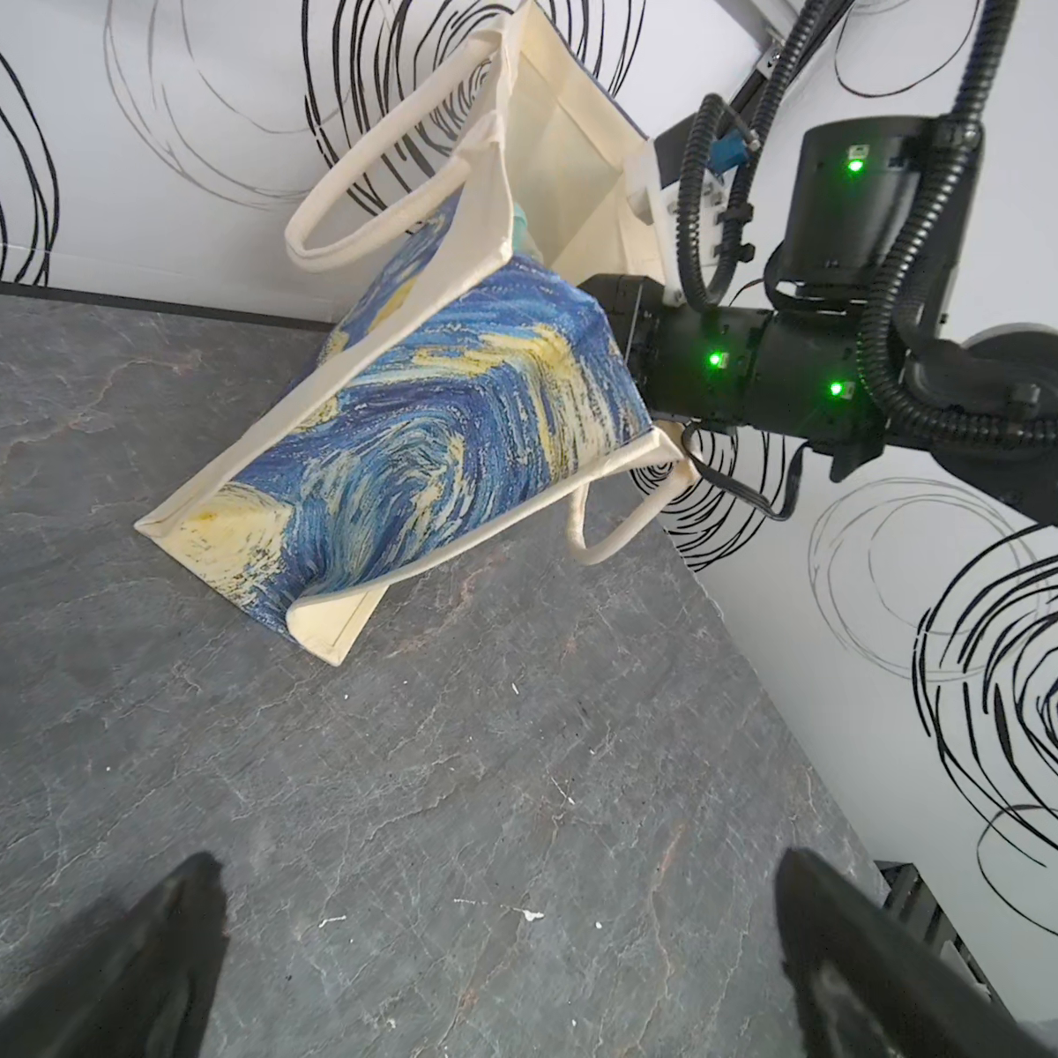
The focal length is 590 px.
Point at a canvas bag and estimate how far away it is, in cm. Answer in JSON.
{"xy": [541, 100], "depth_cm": 45.3}
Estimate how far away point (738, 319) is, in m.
0.298
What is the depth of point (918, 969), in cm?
6.7
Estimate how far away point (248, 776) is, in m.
0.345
